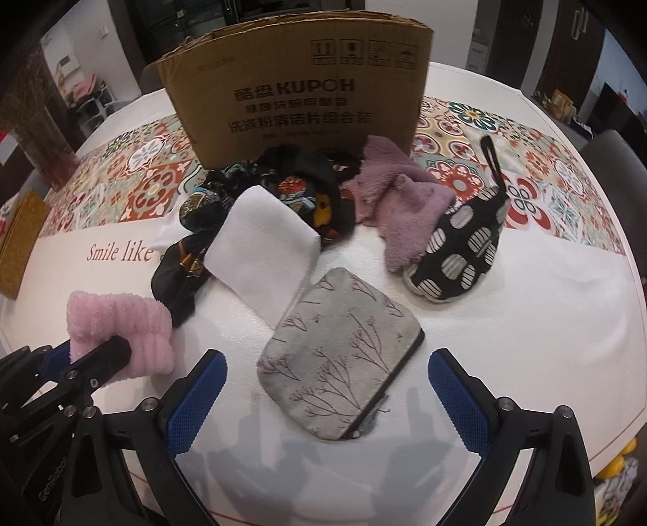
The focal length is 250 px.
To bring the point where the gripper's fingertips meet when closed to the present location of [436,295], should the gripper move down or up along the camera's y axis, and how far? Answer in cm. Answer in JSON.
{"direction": "up", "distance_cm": 2.5}

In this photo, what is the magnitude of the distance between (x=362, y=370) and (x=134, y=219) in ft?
1.002

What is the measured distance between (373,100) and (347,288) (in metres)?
0.164

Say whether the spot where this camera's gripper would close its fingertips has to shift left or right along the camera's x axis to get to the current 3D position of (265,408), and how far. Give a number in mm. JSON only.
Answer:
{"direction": "left", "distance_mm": 43}

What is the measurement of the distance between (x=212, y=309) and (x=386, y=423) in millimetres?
154

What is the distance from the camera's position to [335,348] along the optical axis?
0.485 ft

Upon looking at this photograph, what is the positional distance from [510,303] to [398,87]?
0.678 feet

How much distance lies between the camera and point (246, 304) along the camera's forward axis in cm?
18.3

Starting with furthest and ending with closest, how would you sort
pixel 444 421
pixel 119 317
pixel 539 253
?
pixel 539 253 → pixel 444 421 → pixel 119 317

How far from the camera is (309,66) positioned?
0.144 m

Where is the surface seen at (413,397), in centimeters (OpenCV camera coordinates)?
(5.9, 8.1, 14.9)

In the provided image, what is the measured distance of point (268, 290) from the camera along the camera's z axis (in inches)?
6.64

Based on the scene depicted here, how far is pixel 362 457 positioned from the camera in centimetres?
13.4

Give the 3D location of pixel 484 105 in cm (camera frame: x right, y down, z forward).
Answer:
(31.0, -34.1, 32.9)

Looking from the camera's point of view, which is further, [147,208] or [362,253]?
[147,208]

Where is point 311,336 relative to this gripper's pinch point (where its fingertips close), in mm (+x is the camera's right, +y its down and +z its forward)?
(-10, -2, 15)

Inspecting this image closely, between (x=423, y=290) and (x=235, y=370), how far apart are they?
0.144 m

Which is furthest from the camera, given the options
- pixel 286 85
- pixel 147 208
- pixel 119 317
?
pixel 147 208

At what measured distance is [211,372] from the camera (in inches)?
3.72

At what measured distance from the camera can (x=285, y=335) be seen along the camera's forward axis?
14.2 centimetres

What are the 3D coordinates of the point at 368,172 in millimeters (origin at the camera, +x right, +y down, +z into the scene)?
(35, -91, 198)

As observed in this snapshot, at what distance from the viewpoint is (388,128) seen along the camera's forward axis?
7.90 inches

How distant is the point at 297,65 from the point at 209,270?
18.0cm

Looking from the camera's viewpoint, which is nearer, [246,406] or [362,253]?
[246,406]

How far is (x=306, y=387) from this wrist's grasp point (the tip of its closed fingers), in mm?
35

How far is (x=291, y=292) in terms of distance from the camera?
161 millimetres
